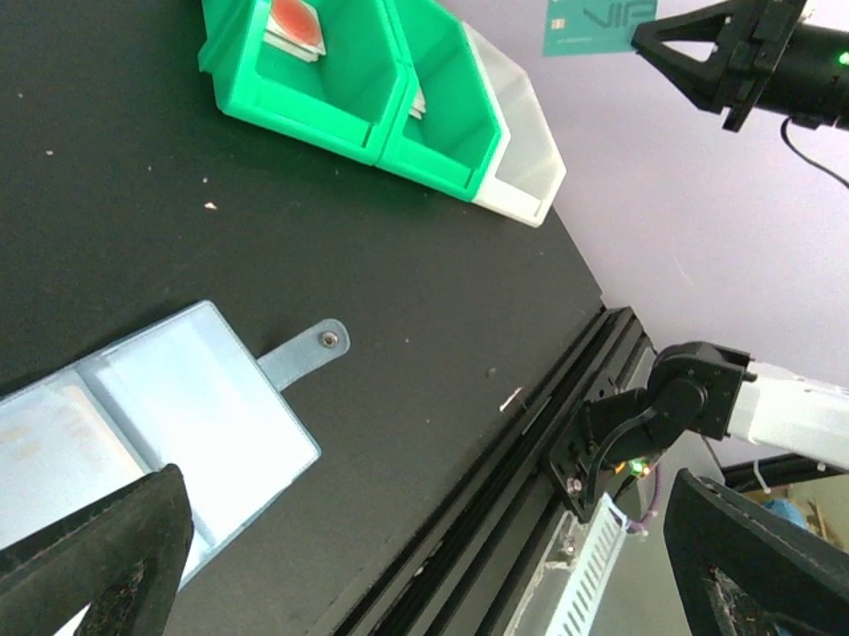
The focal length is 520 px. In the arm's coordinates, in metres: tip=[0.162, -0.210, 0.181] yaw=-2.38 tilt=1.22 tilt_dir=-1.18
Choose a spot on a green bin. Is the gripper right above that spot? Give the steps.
Green bin: at (358, 80)
Where the gripper would land: (113, 592)
Error right in the picture ≈ 0.043 m
Error up in the picture ≈ 0.350 m
Picture right, in the arm's axes = (cos(yaw), sin(yaw)) = (cos(-2.38), sin(-2.38)) = (-0.724, -0.690)
Picture up, in the arm's axes = (-sin(yaw), cos(yaw)) = (0.690, -0.724)
Move = error right * picture right + error up * picture up = 0.043 * (-0.724, -0.690) + 0.350 * (0.690, -0.724) = (0.210, -0.283) m
Goal = tip + move = (0.162, -0.210) + (0.210, -0.283) = (0.372, -0.493) m
Length of the move = sqrt(0.210^2 + (-0.283)^2) = 0.352 m
Lined up (within 0.02 m)? 0.352 >= 0.02, so no
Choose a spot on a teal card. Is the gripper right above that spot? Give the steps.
Teal card: at (581, 27)
Where the gripper would land: (113, 592)
Error right in the picture ≈ 0.163 m
Error up in the picture ≈ 0.414 m
Picture right, in the arm's axes = (cos(yaw), sin(yaw)) = (cos(-2.38), sin(-2.38)) = (-0.724, -0.690)
Picture up, in the arm's axes = (-sin(yaw), cos(yaw)) = (0.690, -0.724)
Move = error right * picture right + error up * picture up = 0.163 * (-0.724, -0.690) + 0.414 * (0.690, -0.724) = (0.168, -0.412) m
Goal = tip + move = (0.162, -0.210) + (0.168, -0.412) = (0.330, -0.622) m
Length of the move = sqrt(0.168^2 + (-0.412)^2) = 0.445 m
Lined up (within 0.02 m)? 0.445 >= 0.02, so no
